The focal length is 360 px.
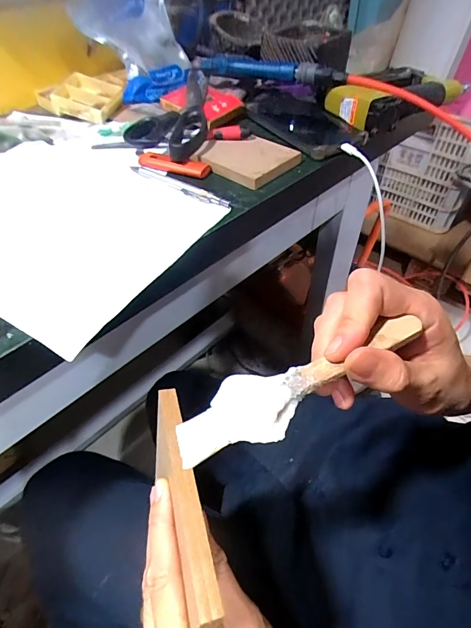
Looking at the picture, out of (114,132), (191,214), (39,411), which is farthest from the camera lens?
(114,132)

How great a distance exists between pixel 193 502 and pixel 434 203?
1.383 metres

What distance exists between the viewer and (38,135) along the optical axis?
44.4cm

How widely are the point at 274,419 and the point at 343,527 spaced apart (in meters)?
0.229

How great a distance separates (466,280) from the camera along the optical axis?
1034 millimetres

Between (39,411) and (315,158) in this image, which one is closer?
(39,411)

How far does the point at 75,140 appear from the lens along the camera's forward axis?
46.6cm

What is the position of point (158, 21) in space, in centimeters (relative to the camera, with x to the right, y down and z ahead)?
(-10.2, -39.1, 48.3)

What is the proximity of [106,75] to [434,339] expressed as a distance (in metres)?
0.626

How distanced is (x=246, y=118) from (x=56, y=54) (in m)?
0.308

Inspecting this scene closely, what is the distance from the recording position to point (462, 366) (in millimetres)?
210

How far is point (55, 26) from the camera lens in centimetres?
50.2

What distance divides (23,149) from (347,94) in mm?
411

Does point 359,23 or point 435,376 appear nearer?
point 435,376

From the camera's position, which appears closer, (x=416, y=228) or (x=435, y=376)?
(x=435, y=376)

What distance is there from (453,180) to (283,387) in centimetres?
131.7

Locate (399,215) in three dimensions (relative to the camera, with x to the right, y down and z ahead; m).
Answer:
(0.601, -0.360, 1.326)

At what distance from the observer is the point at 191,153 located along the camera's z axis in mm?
410

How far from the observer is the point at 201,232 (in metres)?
0.386

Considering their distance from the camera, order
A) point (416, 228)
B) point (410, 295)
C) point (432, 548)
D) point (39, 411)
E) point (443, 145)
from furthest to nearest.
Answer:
point (416, 228)
point (443, 145)
point (39, 411)
point (432, 548)
point (410, 295)

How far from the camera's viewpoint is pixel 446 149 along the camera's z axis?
1.150 m

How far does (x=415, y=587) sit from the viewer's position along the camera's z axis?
0.273 meters

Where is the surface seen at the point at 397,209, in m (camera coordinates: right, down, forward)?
(0.596, -0.383, 1.329)
